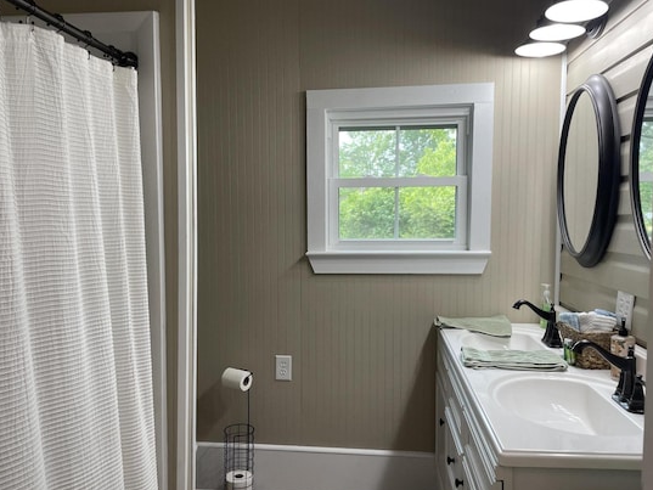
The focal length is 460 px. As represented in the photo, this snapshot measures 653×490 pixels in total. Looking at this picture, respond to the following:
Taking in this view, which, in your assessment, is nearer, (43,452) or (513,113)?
(43,452)

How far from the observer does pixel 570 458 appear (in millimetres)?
1006

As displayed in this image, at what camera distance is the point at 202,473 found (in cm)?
230

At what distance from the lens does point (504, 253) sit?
7.01 feet

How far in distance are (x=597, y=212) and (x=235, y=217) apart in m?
1.51

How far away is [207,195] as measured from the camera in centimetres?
225

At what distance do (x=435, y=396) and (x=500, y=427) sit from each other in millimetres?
1097

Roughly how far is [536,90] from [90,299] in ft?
6.42

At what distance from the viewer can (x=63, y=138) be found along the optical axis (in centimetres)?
102

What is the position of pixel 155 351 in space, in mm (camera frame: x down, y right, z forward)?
(335, -537, 1433)

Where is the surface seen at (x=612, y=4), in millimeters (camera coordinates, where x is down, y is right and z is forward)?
(-835, 991, 1646)

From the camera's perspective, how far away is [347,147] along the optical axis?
2.26 meters

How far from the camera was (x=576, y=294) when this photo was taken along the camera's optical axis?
192 cm

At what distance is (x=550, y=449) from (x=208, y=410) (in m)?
1.73

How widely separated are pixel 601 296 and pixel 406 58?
1.27 m

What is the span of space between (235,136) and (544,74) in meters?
1.42

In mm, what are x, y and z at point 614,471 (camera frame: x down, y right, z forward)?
(495, 630, 1020)

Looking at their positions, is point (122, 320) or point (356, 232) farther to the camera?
point (356, 232)

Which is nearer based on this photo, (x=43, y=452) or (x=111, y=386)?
(x=43, y=452)

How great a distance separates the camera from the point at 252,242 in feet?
7.32

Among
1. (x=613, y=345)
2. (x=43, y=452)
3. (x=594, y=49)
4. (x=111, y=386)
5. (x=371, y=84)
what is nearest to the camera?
(x=43, y=452)

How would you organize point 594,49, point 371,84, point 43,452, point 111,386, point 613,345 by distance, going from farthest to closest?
point 371,84 → point 594,49 → point 613,345 → point 111,386 → point 43,452

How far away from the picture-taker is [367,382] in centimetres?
222
